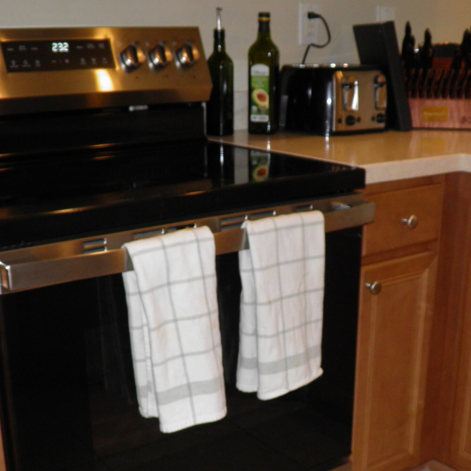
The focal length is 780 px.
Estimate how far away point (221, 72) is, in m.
2.007
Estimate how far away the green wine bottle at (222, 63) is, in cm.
204.2
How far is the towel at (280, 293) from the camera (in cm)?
146.8
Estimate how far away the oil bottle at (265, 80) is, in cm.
206.6
